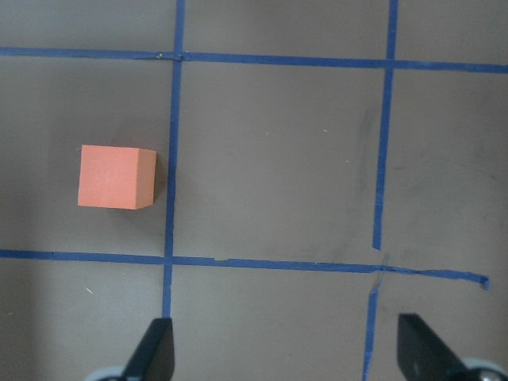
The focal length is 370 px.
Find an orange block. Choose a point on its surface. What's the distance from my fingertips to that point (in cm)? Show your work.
Where the fingertips would meet: at (283, 324), depth ≈ 16.0 cm
Orange block: at (117, 175), depth ≈ 37.1 cm
Forward = object depth - fingertip depth = 37.1 - 16.0 = 21.1 cm
Right of the fingertips ≈ -15.1 cm
Down from the fingertips ≈ -7.4 cm
Distance = sqrt(forward^2 + right^2 + down^2) = sqrt(21.1^2 + (-15.1)^2 + (-7.4)^2) = 27.0 cm
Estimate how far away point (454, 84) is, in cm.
42.0
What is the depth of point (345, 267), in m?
0.436
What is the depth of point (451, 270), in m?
0.435
